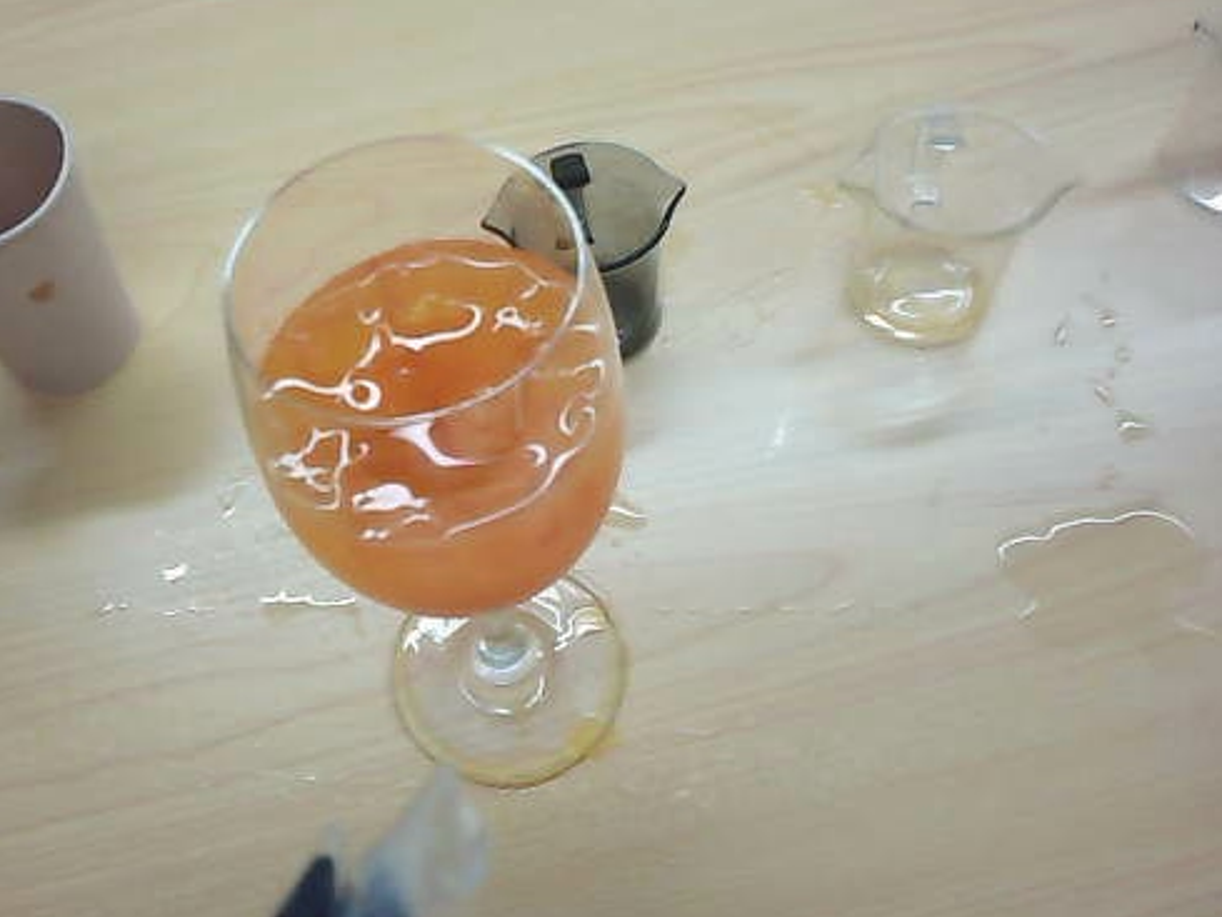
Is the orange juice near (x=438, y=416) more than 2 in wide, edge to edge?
yes
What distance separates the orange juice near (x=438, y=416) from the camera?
195 mm
